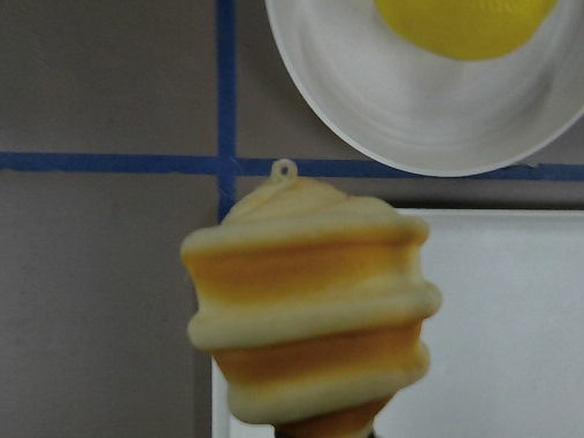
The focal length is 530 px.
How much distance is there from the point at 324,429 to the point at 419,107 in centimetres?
21.7

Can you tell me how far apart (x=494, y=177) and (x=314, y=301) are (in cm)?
23.4

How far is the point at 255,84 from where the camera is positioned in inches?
11.26

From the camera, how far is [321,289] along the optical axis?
0.120m

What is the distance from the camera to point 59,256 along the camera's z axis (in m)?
0.292

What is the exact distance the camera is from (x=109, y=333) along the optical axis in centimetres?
30.7

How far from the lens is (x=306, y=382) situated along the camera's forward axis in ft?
0.389

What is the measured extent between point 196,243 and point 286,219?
2.2 centimetres

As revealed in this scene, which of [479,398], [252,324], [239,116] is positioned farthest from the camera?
[479,398]

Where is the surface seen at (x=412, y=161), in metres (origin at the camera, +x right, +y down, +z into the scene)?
(0.064, -0.030, 0.284)

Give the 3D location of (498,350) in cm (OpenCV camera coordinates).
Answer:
(13.4, 8.5, 34.5)

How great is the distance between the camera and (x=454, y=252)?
325 mm

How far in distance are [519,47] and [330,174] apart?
0.406 feet

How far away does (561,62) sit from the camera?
0.979 feet

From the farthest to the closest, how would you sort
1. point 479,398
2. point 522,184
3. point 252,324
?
1. point 479,398
2. point 522,184
3. point 252,324

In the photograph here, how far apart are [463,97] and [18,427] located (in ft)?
1.062

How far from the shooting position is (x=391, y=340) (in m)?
0.122

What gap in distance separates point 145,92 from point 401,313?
0.682ft

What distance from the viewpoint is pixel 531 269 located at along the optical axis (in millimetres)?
335

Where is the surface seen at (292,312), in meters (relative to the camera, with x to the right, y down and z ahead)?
(0.000, 0.021, 0.118)

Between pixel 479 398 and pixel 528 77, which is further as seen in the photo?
pixel 479 398

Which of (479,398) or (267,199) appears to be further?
(479,398)

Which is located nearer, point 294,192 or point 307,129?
point 294,192
